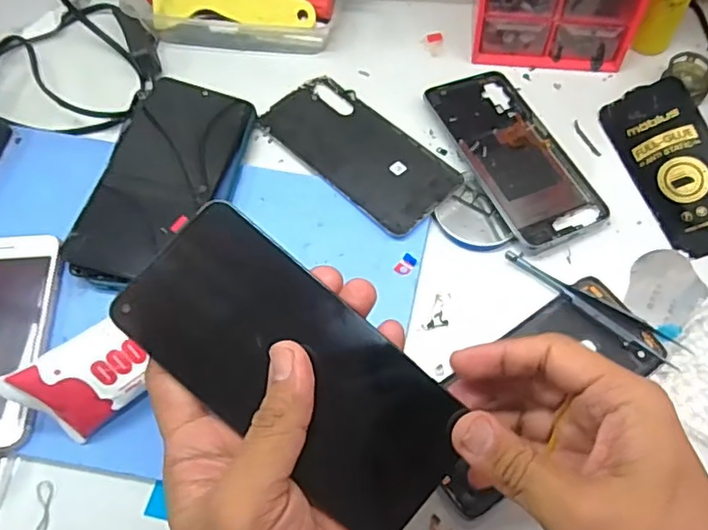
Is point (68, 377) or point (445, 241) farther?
point (445, 241)

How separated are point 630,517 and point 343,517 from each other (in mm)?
120

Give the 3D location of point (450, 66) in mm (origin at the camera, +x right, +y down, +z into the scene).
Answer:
(82, -164, 483)

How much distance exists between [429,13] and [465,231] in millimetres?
227

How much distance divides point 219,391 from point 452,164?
0.250 meters

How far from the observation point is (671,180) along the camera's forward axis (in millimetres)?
416

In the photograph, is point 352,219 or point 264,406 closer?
point 264,406

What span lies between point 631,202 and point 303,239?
0.795 feet

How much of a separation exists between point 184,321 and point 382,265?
16.0 cm

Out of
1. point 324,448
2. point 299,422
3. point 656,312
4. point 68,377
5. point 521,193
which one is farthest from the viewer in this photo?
point 521,193

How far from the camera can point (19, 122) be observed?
1.585 feet

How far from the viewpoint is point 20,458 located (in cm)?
36.1

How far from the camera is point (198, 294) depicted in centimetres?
27.1

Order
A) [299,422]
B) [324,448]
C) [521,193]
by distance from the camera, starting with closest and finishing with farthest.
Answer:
[299,422]
[324,448]
[521,193]

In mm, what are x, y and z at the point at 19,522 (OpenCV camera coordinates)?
(-184, 145, 346)

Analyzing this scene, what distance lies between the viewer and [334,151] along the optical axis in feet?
1.447

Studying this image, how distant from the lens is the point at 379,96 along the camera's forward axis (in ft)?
1.554

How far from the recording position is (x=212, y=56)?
508mm

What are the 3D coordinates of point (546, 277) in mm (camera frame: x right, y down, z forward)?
(131, 9, 379)

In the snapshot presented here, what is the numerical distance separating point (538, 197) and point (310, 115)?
0.611ft

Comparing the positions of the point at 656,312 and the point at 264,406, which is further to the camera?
the point at 656,312

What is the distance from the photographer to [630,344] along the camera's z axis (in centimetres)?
35.8

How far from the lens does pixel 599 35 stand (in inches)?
17.33
